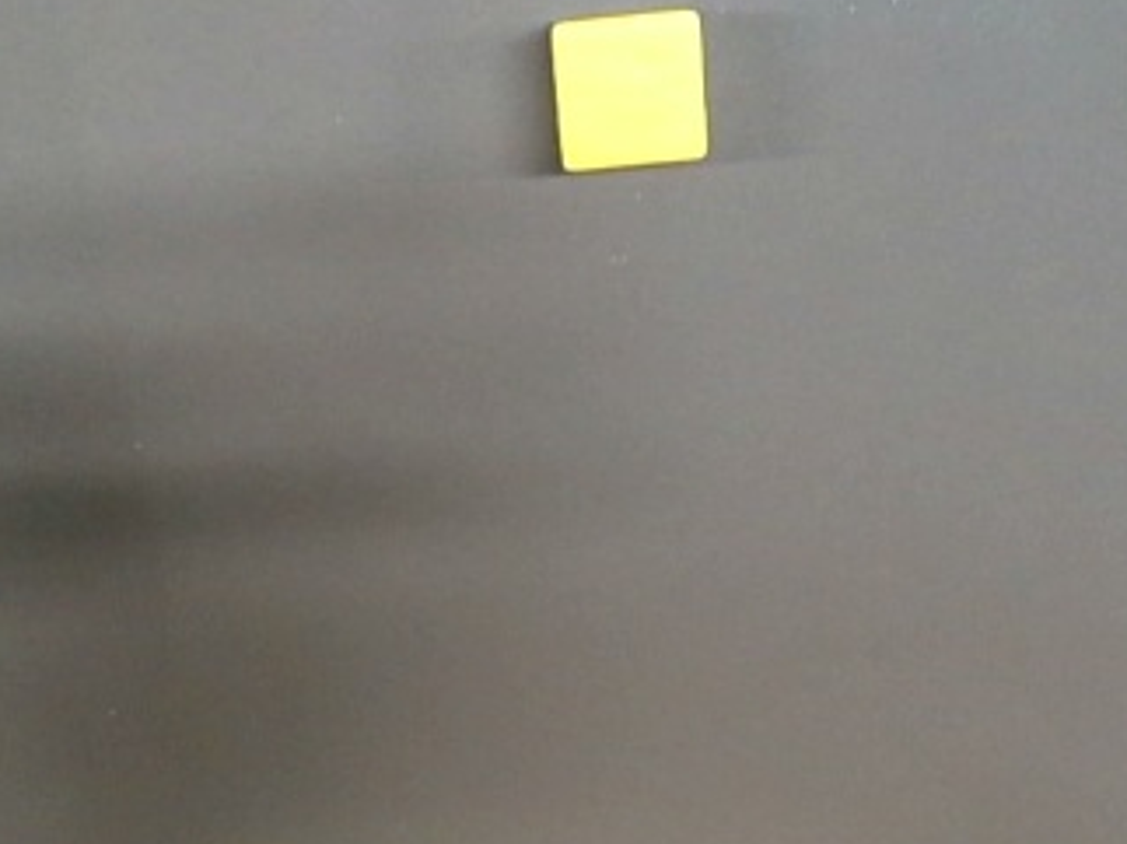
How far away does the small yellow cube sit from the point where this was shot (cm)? 46.8 cm
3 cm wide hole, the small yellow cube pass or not nope
